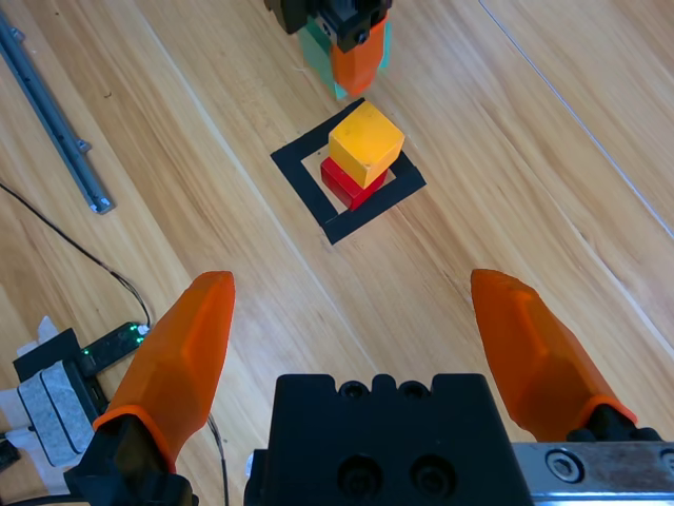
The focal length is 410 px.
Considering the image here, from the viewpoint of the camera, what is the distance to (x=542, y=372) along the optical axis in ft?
0.331

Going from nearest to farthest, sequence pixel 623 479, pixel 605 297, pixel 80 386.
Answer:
pixel 623 479 < pixel 80 386 < pixel 605 297

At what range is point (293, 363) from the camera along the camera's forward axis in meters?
0.348

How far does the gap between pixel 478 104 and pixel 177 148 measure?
28.3cm

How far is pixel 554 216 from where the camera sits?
0.367m

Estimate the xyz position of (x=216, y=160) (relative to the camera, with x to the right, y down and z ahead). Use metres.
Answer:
(-0.110, -0.092, 0.377)

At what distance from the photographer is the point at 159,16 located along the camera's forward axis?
15.76 inches

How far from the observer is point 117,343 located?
1.114ft

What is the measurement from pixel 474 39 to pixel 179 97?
28.8cm

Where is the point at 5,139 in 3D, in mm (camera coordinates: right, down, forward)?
(-308, -113, 380)

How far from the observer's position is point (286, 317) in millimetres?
354

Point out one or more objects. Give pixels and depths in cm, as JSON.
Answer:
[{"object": "red cube", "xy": [342, 188], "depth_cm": 34.2}]

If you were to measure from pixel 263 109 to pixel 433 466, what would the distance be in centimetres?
37.2

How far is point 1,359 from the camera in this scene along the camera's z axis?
1.142 feet

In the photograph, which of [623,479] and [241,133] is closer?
[623,479]

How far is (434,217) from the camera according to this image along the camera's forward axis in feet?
1.207

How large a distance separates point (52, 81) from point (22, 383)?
277mm

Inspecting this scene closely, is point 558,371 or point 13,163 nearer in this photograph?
point 558,371
